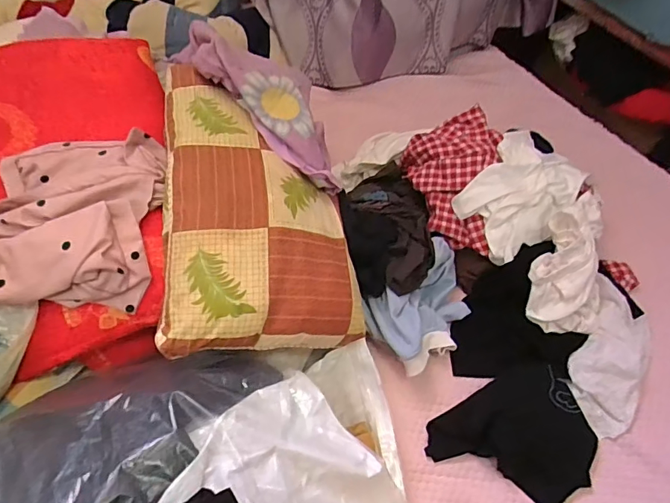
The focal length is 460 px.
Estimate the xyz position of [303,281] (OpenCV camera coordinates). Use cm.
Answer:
(-5.0, 4.7, 71.8)

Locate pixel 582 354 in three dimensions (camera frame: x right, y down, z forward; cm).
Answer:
(43.3, 18.1, 82.3)

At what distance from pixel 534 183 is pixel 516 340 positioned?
313mm

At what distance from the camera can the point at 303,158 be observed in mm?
816

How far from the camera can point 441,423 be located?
2.647 feet

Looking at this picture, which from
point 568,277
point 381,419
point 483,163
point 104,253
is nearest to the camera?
point 104,253

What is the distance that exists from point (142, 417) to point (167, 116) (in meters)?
0.513

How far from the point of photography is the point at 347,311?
0.759m

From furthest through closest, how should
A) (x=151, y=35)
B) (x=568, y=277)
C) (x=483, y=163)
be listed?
(x=151, y=35), (x=483, y=163), (x=568, y=277)

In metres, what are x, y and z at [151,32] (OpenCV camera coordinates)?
(-0.463, -0.550, 1.139)

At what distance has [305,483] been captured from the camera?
2.009ft

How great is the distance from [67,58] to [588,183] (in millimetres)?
1098

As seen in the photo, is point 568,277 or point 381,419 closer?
point 381,419

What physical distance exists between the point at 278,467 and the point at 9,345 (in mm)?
454

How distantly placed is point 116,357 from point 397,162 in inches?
27.28

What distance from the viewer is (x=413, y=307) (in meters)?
0.835

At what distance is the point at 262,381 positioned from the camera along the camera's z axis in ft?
2.245

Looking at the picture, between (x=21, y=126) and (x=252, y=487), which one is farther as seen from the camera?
(x=21, y=126)

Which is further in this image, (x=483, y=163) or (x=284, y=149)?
(x=483, y=163)

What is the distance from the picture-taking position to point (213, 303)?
25.41 inches

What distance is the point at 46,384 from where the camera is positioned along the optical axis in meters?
0.770

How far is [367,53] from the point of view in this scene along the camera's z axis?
121.2 centimetres

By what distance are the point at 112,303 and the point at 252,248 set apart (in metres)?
0.235
